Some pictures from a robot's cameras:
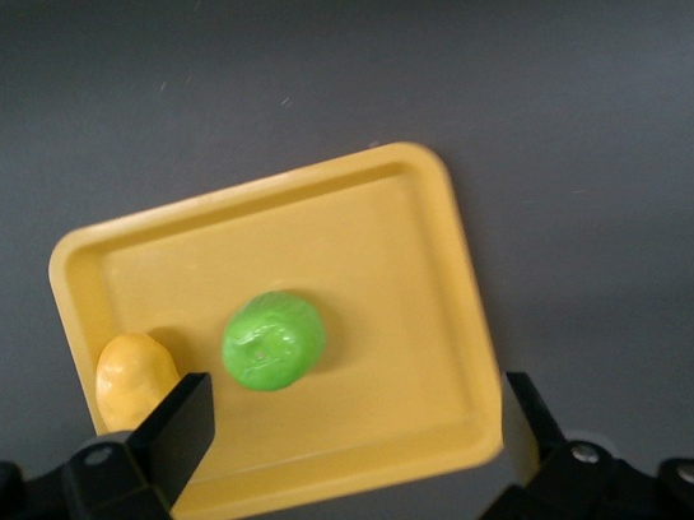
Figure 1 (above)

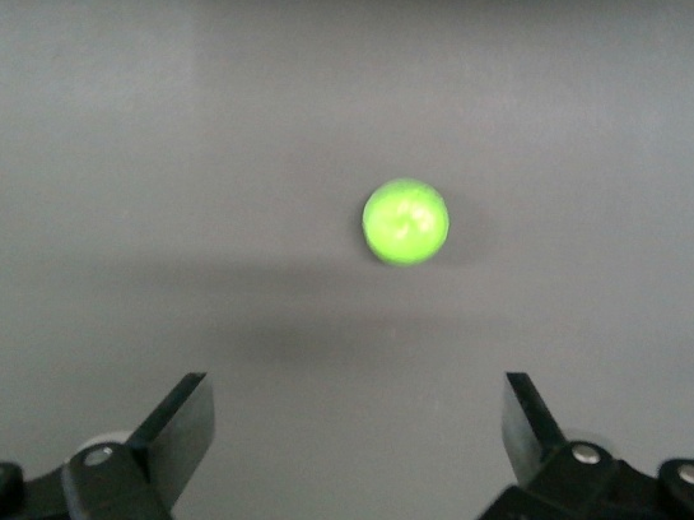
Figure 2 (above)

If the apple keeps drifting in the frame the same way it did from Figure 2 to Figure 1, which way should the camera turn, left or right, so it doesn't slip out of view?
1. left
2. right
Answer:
1
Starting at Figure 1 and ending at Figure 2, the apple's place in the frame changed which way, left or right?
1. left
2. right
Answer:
2
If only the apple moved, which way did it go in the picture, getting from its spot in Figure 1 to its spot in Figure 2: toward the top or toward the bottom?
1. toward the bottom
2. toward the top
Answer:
2
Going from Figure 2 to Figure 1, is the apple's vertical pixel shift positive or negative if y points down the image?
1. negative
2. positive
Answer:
2
